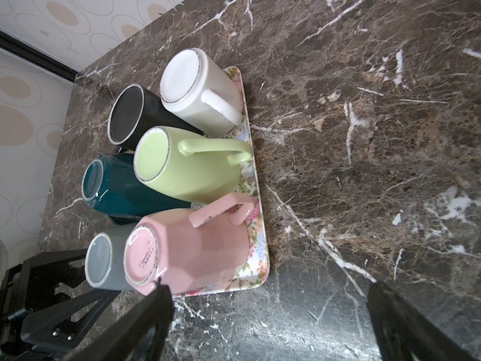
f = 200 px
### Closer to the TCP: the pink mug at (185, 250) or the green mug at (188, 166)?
the pink mug

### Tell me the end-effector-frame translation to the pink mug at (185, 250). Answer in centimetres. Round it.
left 8cm / down 4cm / forward 7cm

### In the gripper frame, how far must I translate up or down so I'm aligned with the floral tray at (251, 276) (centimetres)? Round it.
down 12cm

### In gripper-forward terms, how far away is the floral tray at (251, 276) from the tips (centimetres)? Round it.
approximately 11cm

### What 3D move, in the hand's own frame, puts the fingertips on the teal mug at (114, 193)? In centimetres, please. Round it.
left 18cm / down 3cm / forward 13cm

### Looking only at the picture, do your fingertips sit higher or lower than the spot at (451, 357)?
higher

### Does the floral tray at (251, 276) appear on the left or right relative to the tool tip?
left

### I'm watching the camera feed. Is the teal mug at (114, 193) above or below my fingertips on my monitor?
above

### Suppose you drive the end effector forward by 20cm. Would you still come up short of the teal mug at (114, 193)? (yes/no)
no

